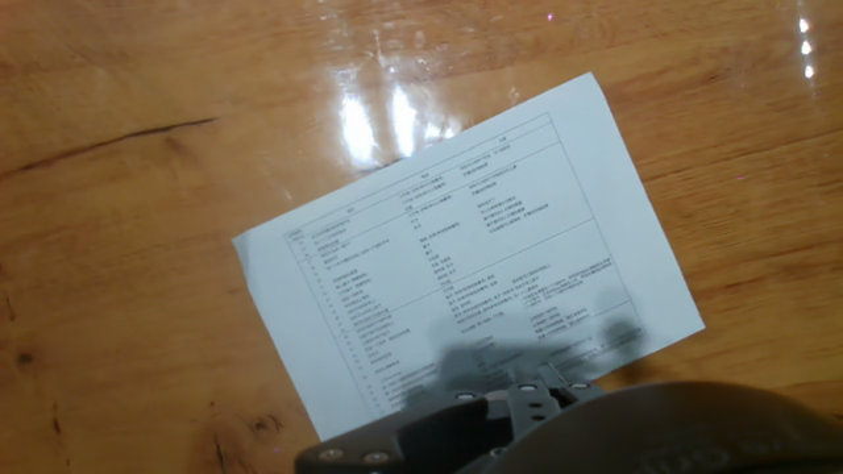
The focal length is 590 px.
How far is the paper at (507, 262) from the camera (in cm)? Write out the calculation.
Physical size ≈ 29.8 cm
Edges: (285, 363), (647, 200)
Size in pixels = √((647 − 285)² + (363 − 200)²) = 397 px
Depth = focal length × physical size / size in pixels = 590 × 29.8 / 397 = 44.3 cm
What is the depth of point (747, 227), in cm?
45.1
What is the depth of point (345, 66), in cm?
44.1
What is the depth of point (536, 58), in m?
0.442
